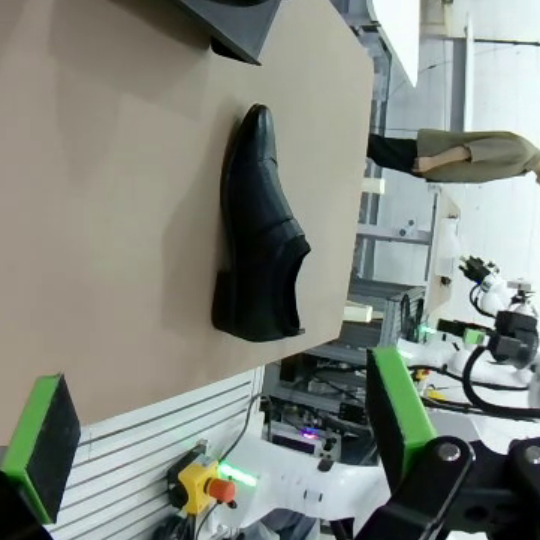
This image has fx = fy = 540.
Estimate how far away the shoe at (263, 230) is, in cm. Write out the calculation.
Real size ~ 26.6 cm
Edges: (257, 340), (271, 113)
Size in the image = sqrt((271 - 257)**2 + (340 - 113)**2) = 227 px
Depth = focal length * real size / size in the image = 540 * 26.6 / 227 = 63.3 cm
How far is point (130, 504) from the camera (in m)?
0.762
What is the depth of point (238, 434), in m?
1.046
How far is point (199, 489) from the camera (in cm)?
82.2
